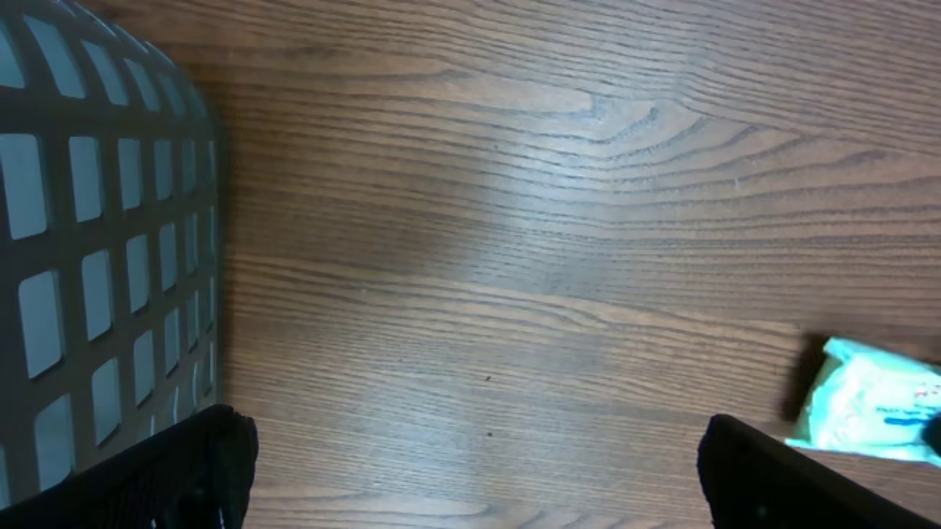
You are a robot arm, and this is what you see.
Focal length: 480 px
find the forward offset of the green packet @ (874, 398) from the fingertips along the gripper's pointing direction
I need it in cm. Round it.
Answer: Looks like 17 cm.
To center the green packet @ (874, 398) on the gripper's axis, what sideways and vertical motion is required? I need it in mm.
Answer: Move the gripper 258 mm right and 138 mm down.
